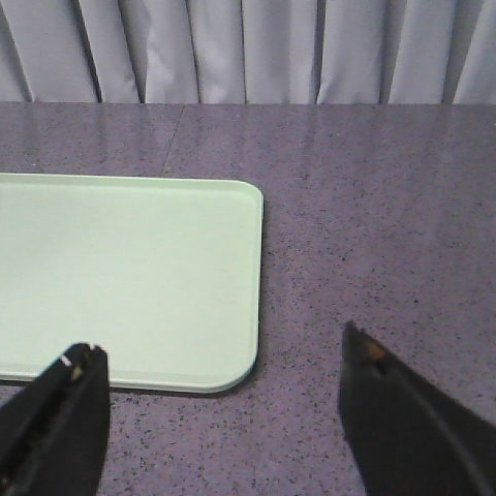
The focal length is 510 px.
(1) Please say distance from gripper finger tip until the tray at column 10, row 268.
Solution: about 36.7 cm
